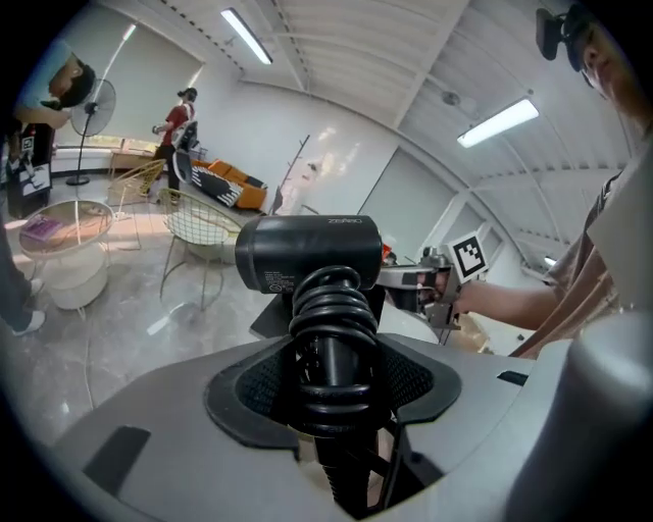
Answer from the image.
Between pixel (217, 303) and pixel (320, 205), which is at greater depth?
pixel (320, 205)

What's the range from the camera to pixel (409, 171)? (Unit: centimeters)
265

Say the depth of pixel (307, 131). (Unit: centimeters)
247

I want to know how far pixel (333, 179) is from the camera. (Unit: centimeters)
277

Using depth, how far is pixel (463, 210) from pixel (307, 131)? (Unit: centimeters)
363

Using depth, how far is pixel (320, 205) from pixel (264, 206)? (Unit: centimeters)
120

If I'm looking through this camera, how far away is pixel (463, 210)? (Unit: centimeters)
267

What's the camera depth reading for pixel (264, 206)? (Unit: centimeters)
301

